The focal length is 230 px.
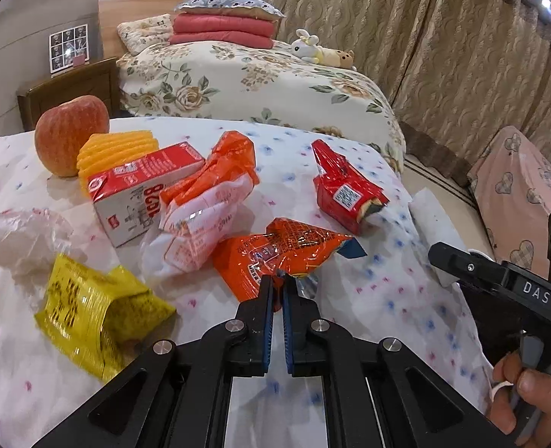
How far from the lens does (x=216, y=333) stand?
0.071 meters

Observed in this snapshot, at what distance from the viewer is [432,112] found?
1438 mm

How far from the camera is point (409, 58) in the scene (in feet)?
4.046

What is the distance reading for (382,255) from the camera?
187 mm

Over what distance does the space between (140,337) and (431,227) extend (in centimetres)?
21.2

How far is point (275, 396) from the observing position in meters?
0.101

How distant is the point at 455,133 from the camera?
143.4 cm

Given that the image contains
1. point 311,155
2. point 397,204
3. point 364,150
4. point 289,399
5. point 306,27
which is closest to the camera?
point 289,399

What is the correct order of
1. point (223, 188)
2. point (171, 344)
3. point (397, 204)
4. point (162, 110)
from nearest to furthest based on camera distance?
point (171, 344) < point (223, 188) < point (397, 204) < point (162, 110)

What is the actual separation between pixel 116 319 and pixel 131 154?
0.123 m

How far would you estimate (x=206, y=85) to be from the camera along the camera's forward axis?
2.666 ft

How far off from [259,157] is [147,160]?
0.430 ft

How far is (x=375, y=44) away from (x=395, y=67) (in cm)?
23.6

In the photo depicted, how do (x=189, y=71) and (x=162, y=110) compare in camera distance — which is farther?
(x=162, y=110)

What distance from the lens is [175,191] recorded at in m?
0.132

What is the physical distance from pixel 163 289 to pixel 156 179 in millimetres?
70

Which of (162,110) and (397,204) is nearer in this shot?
(397,204)

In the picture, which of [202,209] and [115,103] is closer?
[202,209]

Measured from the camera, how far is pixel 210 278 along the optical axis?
0.142m

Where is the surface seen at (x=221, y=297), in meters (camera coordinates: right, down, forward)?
(-0.033, 0.045, 0.136)

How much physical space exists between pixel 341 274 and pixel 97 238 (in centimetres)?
18.7

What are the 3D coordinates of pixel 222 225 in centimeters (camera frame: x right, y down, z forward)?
(-3.2, 0.1, 13.9)

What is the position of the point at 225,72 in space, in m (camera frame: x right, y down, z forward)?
(-0.199, -0.601, 0.776)
